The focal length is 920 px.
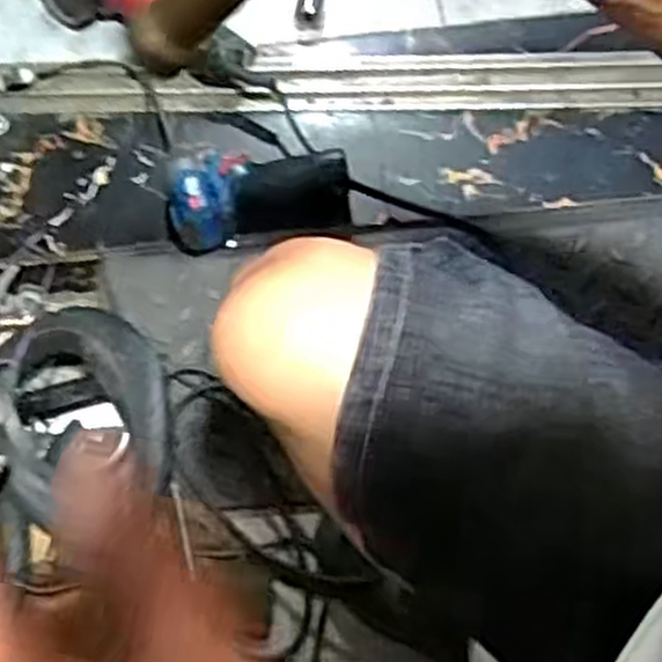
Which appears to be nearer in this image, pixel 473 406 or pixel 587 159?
pixel 473 406

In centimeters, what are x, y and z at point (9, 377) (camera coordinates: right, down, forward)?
(-31.5, 4.4, 90.2)

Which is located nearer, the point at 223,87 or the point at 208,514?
the point at 208,514

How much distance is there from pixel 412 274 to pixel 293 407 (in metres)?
0.10

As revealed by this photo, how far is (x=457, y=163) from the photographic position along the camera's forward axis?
986 millimetres

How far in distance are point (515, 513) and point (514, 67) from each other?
2.154ft

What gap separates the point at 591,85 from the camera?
1.03 meters

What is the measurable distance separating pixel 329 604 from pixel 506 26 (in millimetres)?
662

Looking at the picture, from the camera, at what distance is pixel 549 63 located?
1.04m

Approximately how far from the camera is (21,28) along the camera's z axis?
1085 mm

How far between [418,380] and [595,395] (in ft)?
0.33

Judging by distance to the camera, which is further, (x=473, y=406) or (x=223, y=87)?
(x=223, y=87)

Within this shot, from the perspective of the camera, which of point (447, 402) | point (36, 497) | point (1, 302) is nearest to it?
point (447, 402)

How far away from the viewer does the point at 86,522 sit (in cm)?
84.6

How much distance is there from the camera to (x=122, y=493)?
0.85 metres

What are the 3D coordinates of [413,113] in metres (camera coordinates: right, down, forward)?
(0.092, -0.242, 1.014)

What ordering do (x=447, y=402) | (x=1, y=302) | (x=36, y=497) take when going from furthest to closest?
(x=1, y=302), (x=36, y=497), (x=447, y=402)

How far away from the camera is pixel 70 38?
1074mm

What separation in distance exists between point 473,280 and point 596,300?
1.515 feet

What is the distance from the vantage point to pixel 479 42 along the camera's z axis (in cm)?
106.4

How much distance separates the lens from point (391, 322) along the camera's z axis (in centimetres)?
49.8

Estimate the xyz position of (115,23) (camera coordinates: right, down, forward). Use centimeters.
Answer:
(-25.9, -36.9, 105.8)

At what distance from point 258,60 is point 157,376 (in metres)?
0.41
